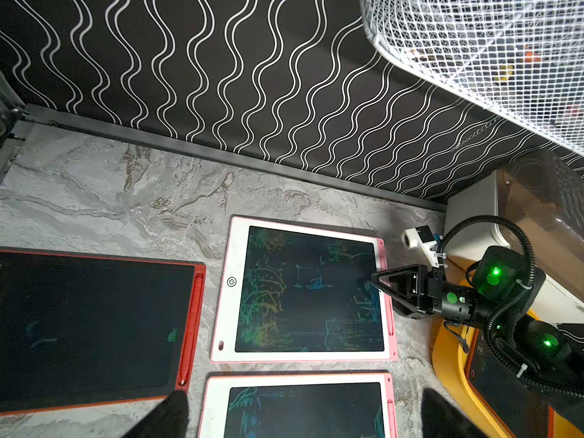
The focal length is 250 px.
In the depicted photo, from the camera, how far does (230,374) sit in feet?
1.072

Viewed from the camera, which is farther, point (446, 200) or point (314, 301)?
point (446, 200)

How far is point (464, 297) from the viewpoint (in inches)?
13.00

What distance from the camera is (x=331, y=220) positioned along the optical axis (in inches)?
17.96

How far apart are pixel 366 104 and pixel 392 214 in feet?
0.720

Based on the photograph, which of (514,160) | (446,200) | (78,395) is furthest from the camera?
(446,200)

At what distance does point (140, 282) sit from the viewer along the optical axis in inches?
12.78

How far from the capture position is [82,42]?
32.2cm

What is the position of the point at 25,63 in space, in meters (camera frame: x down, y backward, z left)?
(-0.195, -0.345, 0.353)

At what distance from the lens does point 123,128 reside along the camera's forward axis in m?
0.401

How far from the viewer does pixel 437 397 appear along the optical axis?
0.297ft

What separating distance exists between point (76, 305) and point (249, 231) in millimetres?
211

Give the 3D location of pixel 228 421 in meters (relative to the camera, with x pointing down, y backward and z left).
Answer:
(0.231, -0.312, 0.075)

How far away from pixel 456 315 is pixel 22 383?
1.670ft

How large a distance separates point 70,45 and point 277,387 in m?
0.494

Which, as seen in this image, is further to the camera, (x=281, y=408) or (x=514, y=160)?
(x=514, y=160)

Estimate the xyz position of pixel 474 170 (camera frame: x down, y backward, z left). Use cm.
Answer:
(-10.3, -51.9, -41.2)

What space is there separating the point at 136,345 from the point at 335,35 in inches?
17.18

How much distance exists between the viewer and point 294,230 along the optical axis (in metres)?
0.401

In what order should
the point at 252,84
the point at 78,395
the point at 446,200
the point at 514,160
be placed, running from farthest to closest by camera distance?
1. the point at 446,200
2. the point at 514,160
3. the point at 252,84
4. the point at 78,395

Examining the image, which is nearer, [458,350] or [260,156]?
[458,350]

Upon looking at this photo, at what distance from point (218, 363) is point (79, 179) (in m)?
0.301

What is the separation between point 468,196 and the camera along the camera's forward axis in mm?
522
